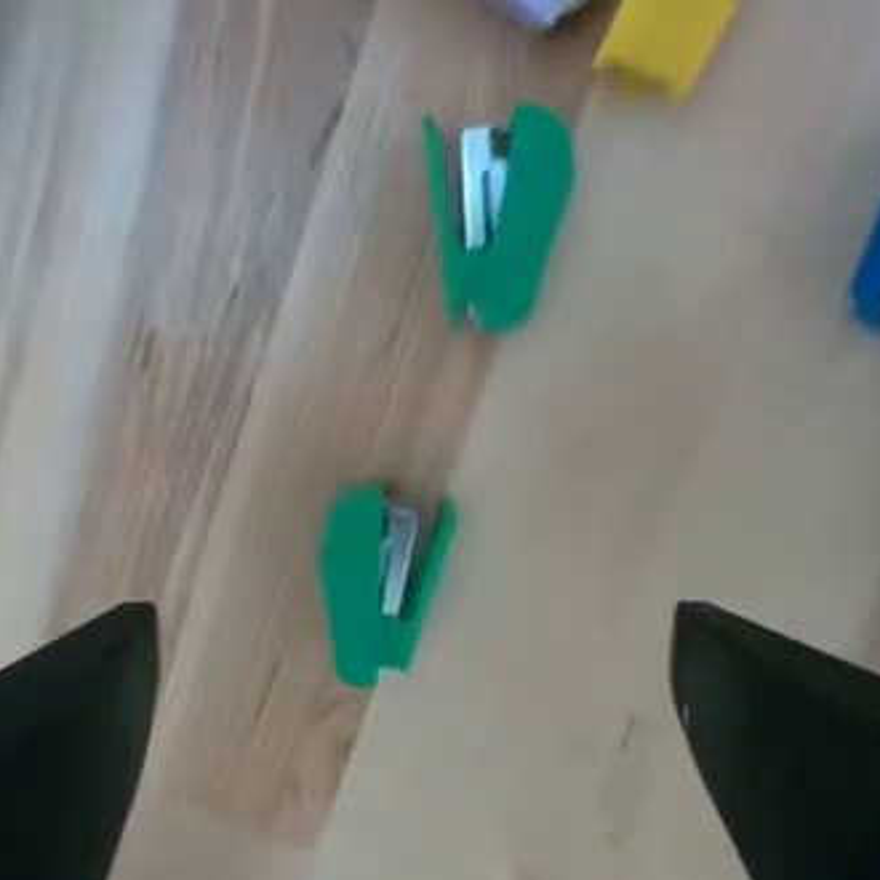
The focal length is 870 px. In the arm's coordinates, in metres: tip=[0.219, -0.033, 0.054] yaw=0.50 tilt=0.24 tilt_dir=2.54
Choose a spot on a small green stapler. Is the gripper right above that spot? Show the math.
Small green stapler: pixel (390, 580)
Spot straight below the gripper: (428, 543)
Error right in the picture ≈ -0.007 m
Error up in the picture ≈ -0.006 m
Picture right, in the arm's axes = (cos(yaw), sin(yaw)) = (cos(0.50), sin(0.50)) = (0.878, 0.479)
Picture up, in the arm's axes = (-sin(yaw), cos(yaw)) = (-0.479, 0.878)
Move = error right × picture right + error up × picture up = -0.007 × (0.878, 0.479) + (-0.006) × (-0.479, 0.878) = (-0.003, -0.009) m
Goal = tip + move = (0.219, -0.033) + (-0.003, -0.009) = (0.216, -0.042) m
Length of the move = √((-0.003)² + (-0.009)²) = 0.009 m
Lined up (within 0.02 m)? 0.009 < 0.02, so yes
